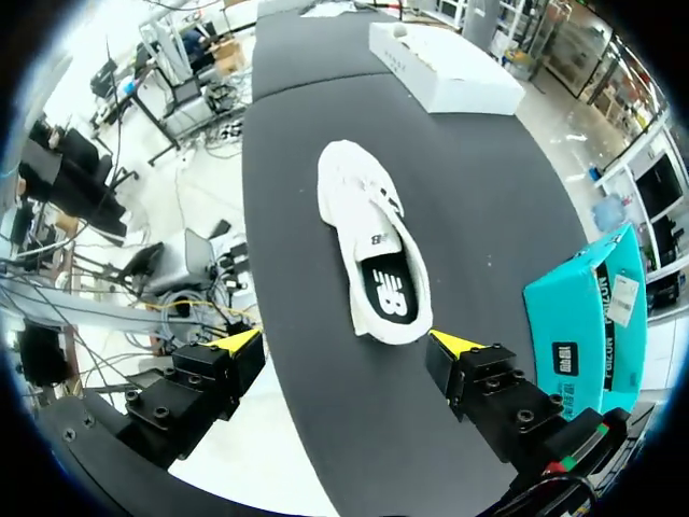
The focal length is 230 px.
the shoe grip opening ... 7.3 centimetres
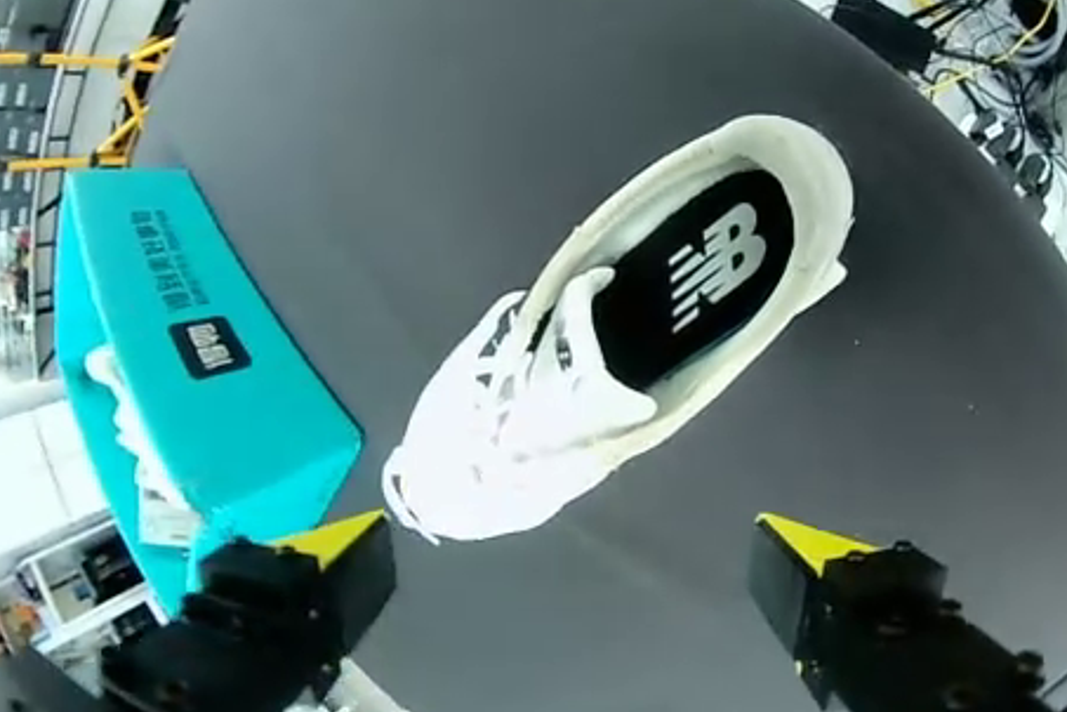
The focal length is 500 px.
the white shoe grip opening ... 7.6 centimetres
